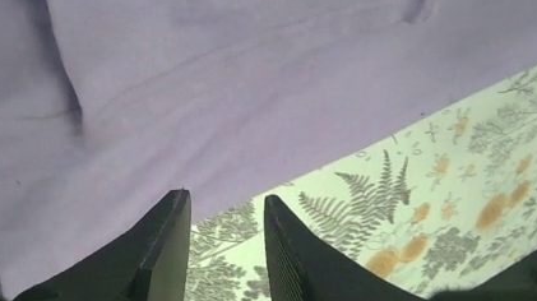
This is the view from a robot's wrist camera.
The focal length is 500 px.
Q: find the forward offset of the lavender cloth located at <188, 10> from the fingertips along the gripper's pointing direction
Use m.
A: About 0.090 meters
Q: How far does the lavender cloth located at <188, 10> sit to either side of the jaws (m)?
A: Left 0.015 meters
